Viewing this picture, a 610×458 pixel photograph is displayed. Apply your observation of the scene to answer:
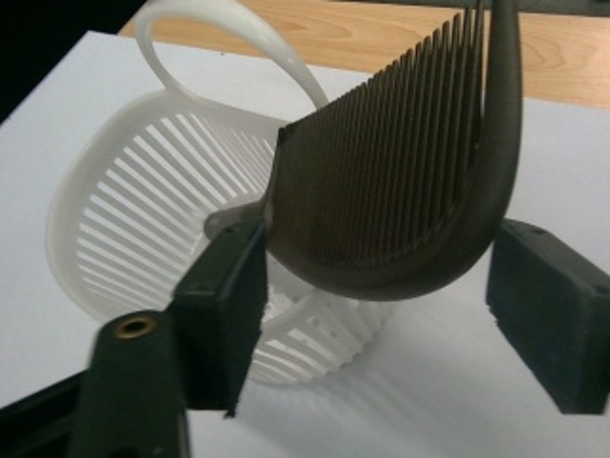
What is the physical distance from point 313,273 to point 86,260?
12.4cm

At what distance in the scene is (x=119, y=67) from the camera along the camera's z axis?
1.325 feet

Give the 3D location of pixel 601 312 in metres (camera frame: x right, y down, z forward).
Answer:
(0.048, 0.013, 0.062)

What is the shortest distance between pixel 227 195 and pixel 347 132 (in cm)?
17.4

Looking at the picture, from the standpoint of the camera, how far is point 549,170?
206 millimetres

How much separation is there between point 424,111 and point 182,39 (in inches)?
16.75

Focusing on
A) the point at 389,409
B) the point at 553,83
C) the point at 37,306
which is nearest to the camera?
the point at 389,409

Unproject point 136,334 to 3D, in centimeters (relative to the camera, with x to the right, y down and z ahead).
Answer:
(-2.6, 1.7, 6.7)

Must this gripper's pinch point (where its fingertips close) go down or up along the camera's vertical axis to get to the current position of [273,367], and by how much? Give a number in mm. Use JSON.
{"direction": "down", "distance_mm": 51}

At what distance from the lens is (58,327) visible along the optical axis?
10.88 inches

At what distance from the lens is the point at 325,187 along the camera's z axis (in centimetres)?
9.4

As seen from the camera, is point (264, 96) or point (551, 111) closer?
point (551, 111)

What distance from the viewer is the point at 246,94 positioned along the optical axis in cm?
32.1

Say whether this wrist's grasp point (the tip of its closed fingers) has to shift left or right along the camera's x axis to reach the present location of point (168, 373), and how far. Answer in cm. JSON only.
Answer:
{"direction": "left", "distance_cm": 3.7}

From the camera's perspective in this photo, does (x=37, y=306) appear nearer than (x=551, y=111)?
No

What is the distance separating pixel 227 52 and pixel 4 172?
222 mm

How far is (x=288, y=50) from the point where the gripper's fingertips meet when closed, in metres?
0.063

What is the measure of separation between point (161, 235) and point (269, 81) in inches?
6.08

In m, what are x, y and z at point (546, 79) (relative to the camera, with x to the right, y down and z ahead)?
(0.156, -0.097, 0.255)

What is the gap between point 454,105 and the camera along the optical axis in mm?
59

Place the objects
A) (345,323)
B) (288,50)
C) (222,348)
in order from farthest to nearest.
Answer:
(345,323), (288,50), (222,348)

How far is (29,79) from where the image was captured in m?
0.949

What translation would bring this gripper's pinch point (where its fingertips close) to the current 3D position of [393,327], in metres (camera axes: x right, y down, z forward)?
(0.025, 0.041, 0.087)

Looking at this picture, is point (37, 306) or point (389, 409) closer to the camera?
point (389, 409)

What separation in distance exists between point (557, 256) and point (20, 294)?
0.336 metres

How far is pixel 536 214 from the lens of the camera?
0.198 m

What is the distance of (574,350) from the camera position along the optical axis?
0.217 ft
